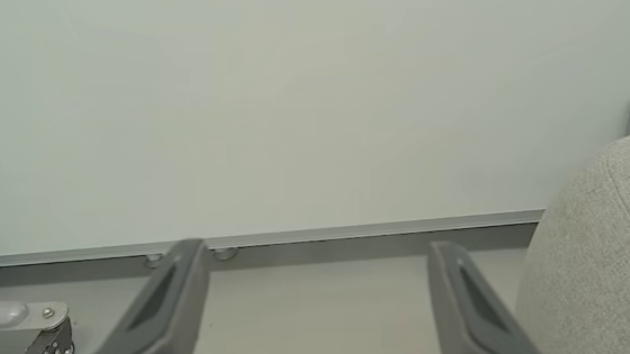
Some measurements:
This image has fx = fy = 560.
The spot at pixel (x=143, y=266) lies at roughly 864 mm from the camera.
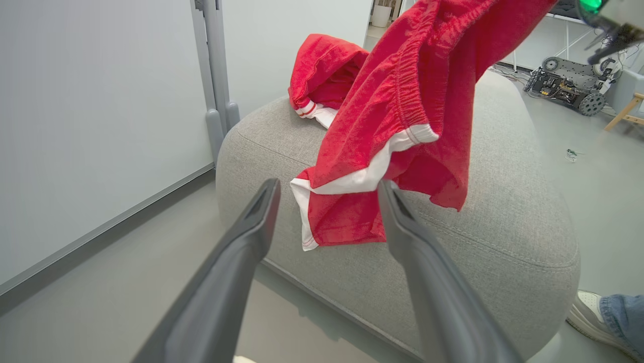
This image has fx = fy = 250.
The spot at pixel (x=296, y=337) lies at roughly 456 mm from the camera.
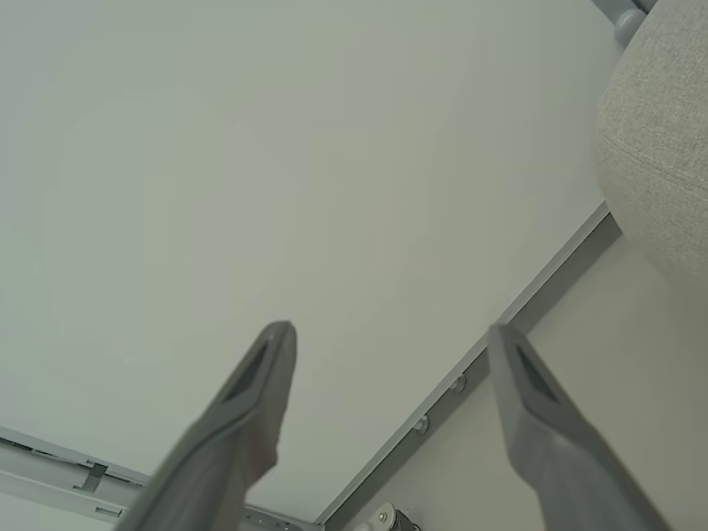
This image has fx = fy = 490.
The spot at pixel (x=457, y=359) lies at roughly 777 mm from the camera.
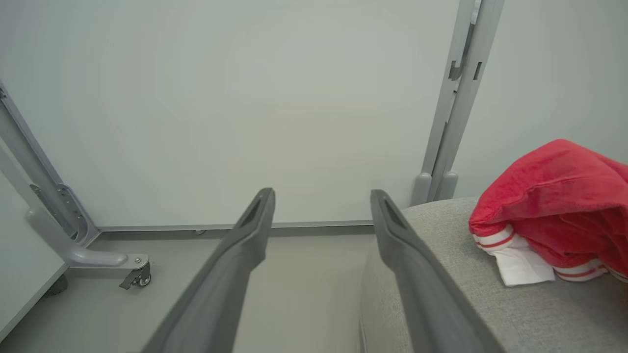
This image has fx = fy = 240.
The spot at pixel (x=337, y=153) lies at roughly 590 mm from the camera.
